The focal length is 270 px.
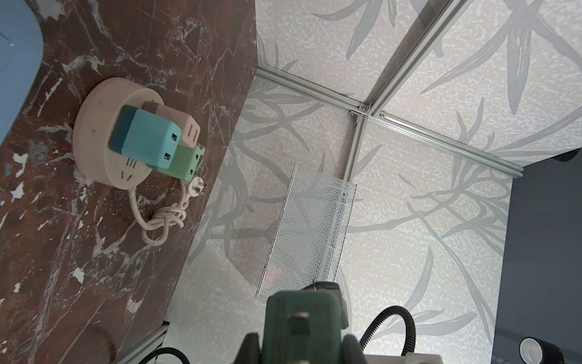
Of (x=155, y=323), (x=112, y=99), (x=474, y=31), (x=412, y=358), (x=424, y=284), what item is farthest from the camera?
(x=424, y=284)

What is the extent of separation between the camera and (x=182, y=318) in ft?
2.35

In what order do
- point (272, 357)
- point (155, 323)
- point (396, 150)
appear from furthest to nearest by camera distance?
point (396, 150)
point (155, 323)
point (272, 357)

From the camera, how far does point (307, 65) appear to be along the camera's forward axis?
31.80 inches

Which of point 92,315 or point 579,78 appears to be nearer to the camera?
point 92,315

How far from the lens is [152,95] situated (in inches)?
11.41

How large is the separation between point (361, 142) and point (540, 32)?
46.2cm

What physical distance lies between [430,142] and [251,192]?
2.007 feet

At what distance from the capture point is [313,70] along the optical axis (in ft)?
2.69

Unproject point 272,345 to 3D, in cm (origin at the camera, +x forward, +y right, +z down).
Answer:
(8.5, -0.6, 5.0)

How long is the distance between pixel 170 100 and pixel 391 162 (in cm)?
69.2

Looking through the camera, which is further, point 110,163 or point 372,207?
point 372,207

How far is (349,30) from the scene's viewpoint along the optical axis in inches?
25.67

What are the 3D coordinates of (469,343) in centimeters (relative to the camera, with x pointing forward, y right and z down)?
(75.9, 54.5, 45.8)

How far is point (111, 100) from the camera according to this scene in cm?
25.0

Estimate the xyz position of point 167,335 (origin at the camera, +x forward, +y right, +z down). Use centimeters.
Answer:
(70.5, -32.0, 37.5)

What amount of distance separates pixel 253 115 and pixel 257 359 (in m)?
0.82

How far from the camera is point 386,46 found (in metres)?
0.65

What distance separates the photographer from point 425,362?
19.0 cm

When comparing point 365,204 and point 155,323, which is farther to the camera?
point 365,204

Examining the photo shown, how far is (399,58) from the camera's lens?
672 mm

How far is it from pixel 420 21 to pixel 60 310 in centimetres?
73.3

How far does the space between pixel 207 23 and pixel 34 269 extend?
36.3 cm
